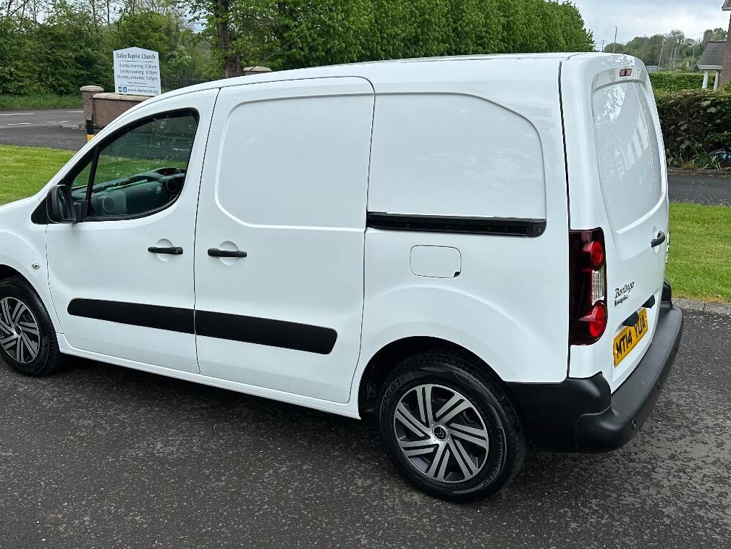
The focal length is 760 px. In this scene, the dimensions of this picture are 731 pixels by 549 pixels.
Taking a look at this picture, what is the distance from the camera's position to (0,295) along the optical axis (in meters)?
4.89

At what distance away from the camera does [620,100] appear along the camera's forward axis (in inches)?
137

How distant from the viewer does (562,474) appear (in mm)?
3774

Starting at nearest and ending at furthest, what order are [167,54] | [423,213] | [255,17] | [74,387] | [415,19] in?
[423,213] → [74,387] → [255,17] → [415,19] → [167,54]

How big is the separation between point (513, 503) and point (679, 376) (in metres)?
2.08

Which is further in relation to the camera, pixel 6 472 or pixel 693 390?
pixel 693 390

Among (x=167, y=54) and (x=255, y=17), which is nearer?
(x=255, y=17)

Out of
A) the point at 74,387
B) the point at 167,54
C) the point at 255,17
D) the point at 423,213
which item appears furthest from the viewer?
the point at 167,54

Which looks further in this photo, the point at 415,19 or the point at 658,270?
the point at 415,19

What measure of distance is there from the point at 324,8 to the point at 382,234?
25488mm

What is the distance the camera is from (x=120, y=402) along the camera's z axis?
456 cm

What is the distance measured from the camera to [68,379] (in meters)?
4.88

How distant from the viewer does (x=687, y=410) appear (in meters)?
4.52

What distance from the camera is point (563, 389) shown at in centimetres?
308

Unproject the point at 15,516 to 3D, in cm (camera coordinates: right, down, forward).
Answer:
(-156, 107, 332)

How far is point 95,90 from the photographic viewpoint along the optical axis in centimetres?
2225

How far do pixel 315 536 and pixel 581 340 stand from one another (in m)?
1.37

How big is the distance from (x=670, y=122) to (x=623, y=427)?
49.0 feet

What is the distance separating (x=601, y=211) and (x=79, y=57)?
47812 millimetres

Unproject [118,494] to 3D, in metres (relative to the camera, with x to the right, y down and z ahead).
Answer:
(-1.16, 1.03, 3.52)

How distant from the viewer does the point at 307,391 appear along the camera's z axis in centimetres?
375

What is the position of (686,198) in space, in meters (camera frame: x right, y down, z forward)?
(5.24, -1.25, 12.74)

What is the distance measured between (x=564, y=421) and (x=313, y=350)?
1.19 meters
